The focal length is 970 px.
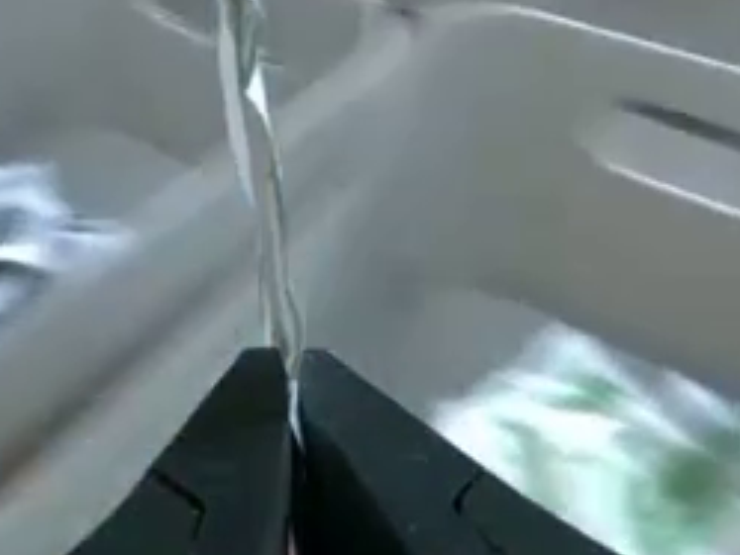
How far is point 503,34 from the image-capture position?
212mm

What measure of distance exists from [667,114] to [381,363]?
0.283 feet

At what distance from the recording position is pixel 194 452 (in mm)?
78

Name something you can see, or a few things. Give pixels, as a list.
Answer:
- strip [233, 40]

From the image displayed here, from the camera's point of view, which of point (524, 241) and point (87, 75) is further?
point (87, 75)

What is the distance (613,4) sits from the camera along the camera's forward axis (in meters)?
2.03

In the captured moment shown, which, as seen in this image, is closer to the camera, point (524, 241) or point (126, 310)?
point (126, 310)

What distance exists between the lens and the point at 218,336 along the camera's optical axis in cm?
18.7

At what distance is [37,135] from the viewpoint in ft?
0.97

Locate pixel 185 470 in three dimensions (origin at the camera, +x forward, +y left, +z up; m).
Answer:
(0.075, 0.014, -0.015)

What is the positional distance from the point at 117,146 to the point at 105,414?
0.15 metres

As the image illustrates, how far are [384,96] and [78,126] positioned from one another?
0.439 ft

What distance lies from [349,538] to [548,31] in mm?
156

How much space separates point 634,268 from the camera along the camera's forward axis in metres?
0.23

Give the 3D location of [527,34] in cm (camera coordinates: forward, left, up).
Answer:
(21.2, -3.3, 5.2)

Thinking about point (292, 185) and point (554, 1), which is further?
point (554, 1)

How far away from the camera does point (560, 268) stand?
24.4 centimetres

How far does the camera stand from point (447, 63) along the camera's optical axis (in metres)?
0.21
